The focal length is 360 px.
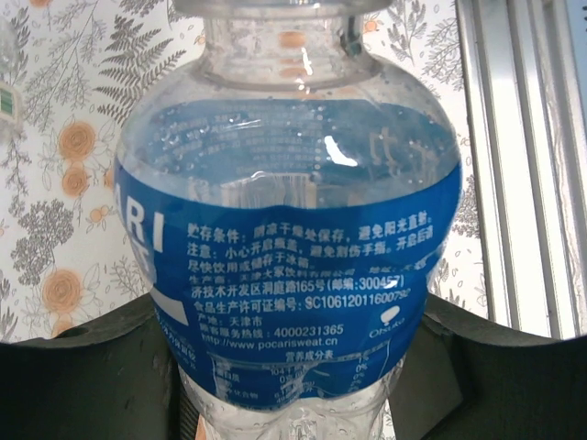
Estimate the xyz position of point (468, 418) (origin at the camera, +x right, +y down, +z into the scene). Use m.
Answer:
(0.034, 0.038, 0.067)

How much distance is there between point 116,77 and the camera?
0.359 m

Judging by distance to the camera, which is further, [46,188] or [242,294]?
[46,188]

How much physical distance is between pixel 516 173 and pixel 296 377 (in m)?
0.313

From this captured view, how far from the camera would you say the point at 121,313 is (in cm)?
8.5

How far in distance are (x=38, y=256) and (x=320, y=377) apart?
1.226 feet

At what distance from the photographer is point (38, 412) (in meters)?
0.047

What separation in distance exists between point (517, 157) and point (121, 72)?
1.248 ft

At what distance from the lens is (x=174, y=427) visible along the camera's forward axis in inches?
3.75

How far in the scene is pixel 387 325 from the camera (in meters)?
0.063

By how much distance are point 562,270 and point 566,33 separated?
0.680 ft

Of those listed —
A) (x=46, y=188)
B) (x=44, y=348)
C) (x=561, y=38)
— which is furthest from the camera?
(x=46, y=188)

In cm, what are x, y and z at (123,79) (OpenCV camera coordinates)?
(-16.7, -14.2, 35.8)

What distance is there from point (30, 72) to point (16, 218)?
0.154 metres

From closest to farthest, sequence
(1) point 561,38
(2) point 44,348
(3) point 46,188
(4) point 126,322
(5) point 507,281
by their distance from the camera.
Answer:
(2) point 44,348 < (4) point 126,322 < (5) point 507,281 < (1) point 561,38 < (3) point 46,188

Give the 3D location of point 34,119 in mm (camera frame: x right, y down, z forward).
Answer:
(-262, -104, 364)

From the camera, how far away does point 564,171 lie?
29.8 centimetres

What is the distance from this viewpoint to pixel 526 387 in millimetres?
50

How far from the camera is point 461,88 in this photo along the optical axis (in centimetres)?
31.7

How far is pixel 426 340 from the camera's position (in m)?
0.084

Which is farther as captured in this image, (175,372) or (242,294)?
(175,372)

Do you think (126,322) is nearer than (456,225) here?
Yes

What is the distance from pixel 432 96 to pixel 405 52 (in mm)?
50
